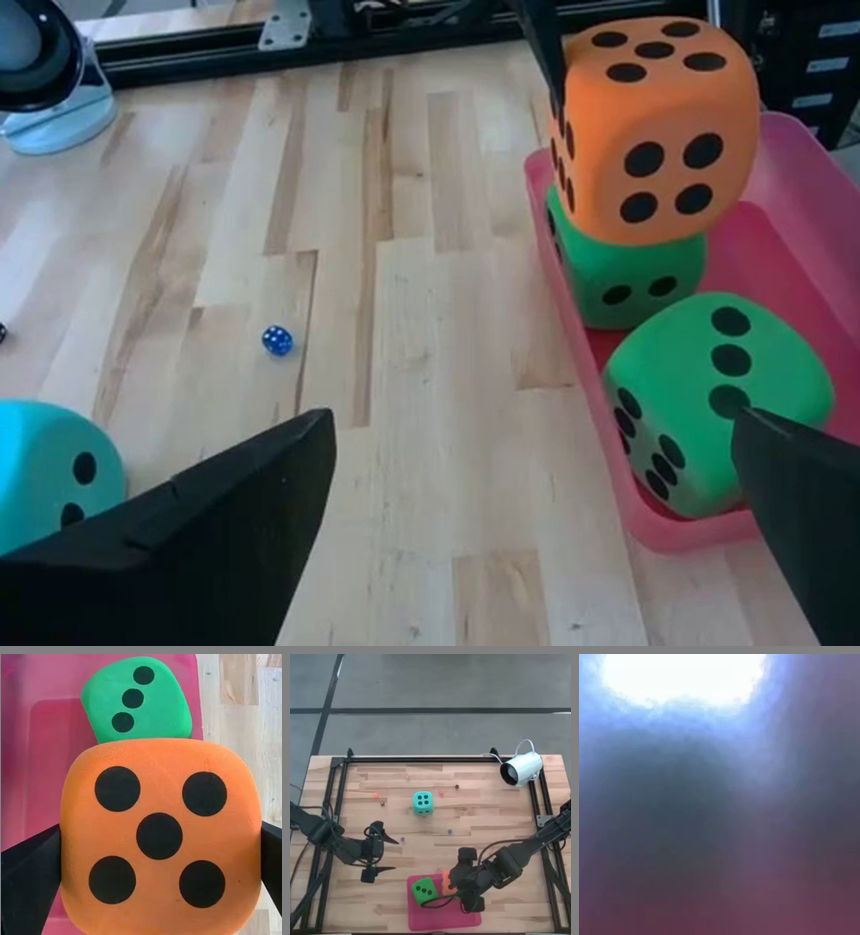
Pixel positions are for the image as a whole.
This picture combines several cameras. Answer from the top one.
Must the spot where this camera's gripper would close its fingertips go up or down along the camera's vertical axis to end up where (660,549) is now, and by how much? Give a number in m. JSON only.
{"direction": "down", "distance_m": 0.088}

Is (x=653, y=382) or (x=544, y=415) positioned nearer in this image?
(x=653, y=382)

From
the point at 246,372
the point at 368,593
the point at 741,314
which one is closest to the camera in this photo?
the point at 741,314

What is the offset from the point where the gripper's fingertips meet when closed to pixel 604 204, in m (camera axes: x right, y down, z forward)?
(0.059, -0.074, 0.150)

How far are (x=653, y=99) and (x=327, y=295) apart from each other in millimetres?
256

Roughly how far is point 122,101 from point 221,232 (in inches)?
10.33

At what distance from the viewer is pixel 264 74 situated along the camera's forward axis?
2.043 ft

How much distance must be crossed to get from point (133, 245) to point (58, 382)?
0.420 ft

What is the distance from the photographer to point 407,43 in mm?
608

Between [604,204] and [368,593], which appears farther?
[368,593]

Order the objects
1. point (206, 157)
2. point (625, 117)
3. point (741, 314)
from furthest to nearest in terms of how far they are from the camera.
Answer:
point (206, 157), point (741, 314), point (625, 117)

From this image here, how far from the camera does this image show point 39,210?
524mm

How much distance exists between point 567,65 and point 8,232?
484mm

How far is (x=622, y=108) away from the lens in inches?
9.13

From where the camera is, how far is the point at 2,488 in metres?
0.264

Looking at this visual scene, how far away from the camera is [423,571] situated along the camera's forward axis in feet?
0.944

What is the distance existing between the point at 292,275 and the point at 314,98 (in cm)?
24.0

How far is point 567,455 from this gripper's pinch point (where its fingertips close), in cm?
21.9

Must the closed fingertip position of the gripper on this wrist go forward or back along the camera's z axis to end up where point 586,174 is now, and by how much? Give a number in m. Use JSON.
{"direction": "forward", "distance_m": 0.143}

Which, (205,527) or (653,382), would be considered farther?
(653,382)

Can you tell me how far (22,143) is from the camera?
57.8 centimetres

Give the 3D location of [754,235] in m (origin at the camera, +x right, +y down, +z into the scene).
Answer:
(0.229, -0.061, 0.387)

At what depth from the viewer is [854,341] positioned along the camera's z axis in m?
0.323

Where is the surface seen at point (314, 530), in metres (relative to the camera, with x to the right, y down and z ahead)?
(-0.019, 0.035, 0.100)

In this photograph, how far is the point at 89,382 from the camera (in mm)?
397

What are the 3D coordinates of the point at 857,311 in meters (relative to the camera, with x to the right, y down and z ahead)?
(0.258, -0.007, 0.325)

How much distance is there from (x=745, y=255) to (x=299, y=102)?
1.410ft
